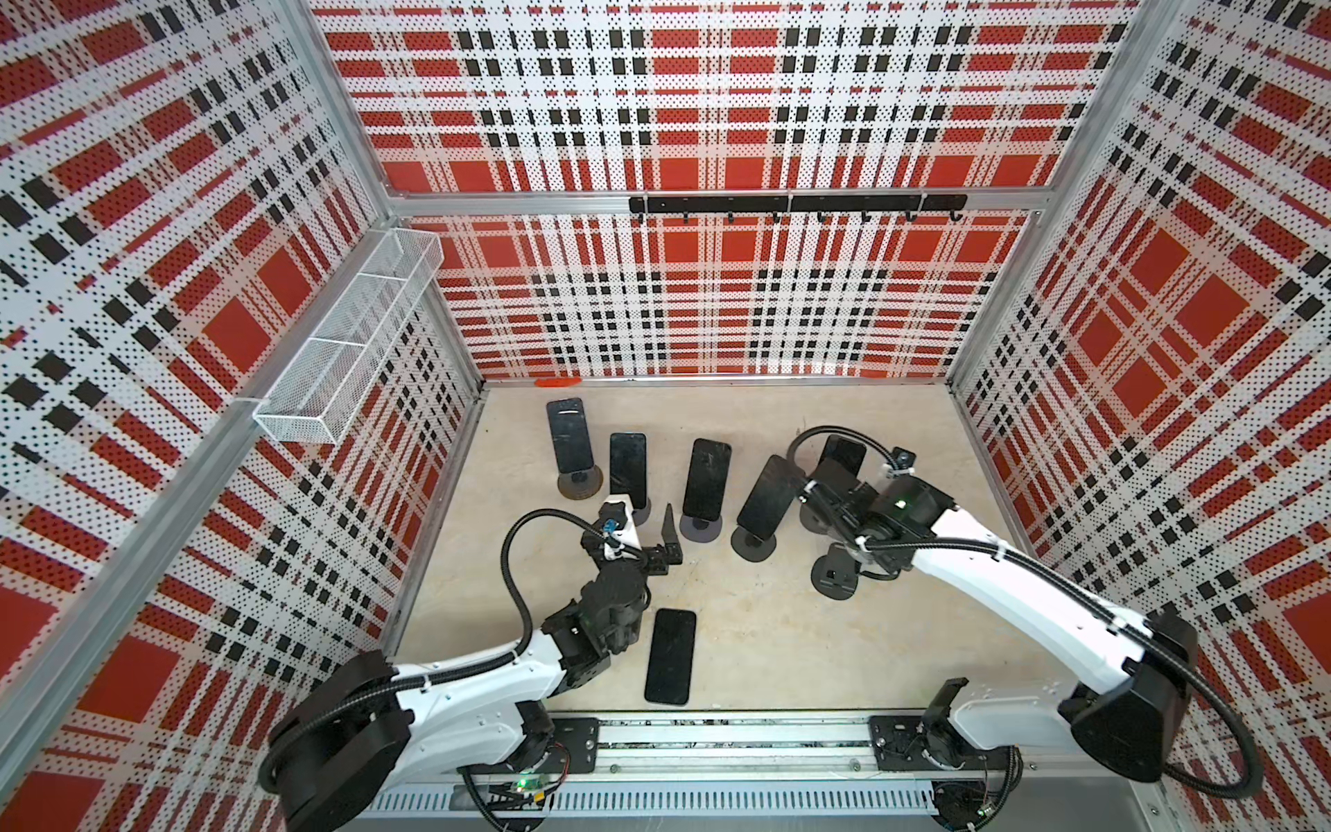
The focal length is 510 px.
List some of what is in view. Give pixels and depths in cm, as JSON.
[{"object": "black hook rail", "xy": [774, 204], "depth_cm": 89.6}, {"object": "aluminium base rail", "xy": [647, 769], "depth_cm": 74.0}, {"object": "white wire mesh basket", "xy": [316, 401], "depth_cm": 69.4}]
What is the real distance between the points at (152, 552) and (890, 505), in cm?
73.6
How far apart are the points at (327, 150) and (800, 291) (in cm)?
87.2
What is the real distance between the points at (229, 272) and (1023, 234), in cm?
126.4
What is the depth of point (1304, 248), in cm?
55.6
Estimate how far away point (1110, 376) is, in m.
0.814
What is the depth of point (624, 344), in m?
1.214
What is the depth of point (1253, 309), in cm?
60.6
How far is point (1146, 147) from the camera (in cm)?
74.8
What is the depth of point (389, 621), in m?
0.919
